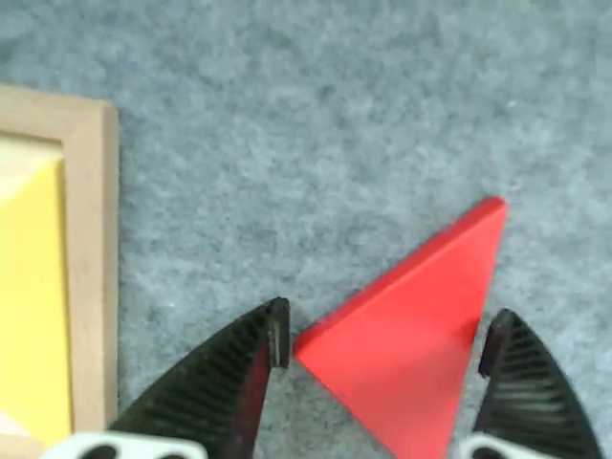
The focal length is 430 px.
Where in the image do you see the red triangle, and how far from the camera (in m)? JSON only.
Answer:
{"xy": [411, 335], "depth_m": 0.118}

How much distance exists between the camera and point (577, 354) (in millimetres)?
125

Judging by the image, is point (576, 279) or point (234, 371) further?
point (576, 279)

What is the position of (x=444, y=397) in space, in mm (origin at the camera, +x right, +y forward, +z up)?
(37, 125, -48)

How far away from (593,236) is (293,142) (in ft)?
0.27

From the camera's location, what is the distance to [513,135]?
106mm

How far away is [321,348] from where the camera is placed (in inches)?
4.68

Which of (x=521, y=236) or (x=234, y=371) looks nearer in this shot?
(x=234, y=371)

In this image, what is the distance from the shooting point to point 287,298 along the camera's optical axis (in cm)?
12.1

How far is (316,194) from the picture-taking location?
0.11 m

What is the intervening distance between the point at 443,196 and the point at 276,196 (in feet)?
0.14

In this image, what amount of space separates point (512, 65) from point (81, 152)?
0.10 m

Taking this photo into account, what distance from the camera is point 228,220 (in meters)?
0.12

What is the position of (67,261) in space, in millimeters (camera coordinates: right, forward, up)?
(-65, 113, -8)

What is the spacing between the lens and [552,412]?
8.2 centimetres

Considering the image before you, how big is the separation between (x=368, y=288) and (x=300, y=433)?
56 mm

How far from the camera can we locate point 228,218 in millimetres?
116
